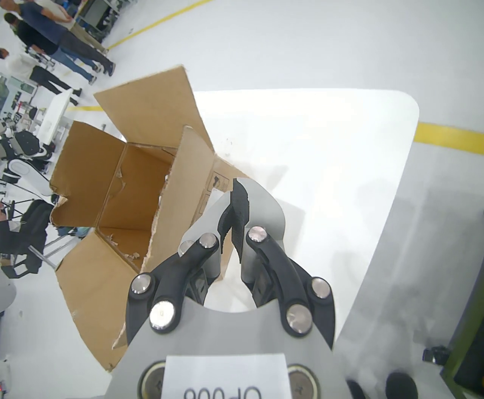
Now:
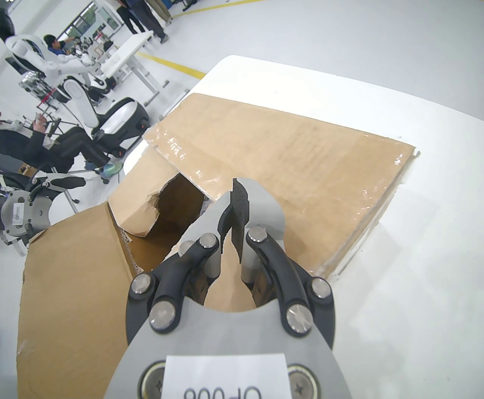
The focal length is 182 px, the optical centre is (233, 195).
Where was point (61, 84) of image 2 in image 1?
[6, 168]
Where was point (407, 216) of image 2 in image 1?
[262, 162]
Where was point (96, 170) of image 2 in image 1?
[71, 232]
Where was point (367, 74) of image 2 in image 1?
[263, 61]
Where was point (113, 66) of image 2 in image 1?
[48, 132]
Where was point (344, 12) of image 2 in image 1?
[230, 13]
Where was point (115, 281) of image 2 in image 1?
[115, 259]
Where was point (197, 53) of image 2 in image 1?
hidden
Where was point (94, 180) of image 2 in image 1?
[72, 242]
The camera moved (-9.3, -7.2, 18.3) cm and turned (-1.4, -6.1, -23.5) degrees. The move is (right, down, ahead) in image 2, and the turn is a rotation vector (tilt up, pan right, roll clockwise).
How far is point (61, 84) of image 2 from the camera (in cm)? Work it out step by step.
Same point in image 1: (6, 168)
Lens distortion: too large to triangulate
Estimated depth ≈ 152.5 cm
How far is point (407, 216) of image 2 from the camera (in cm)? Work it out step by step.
Same point in image 1: (262, 162)
Lens distortion: too large to triangulate
Estimated depth ≈ 22.0 cm
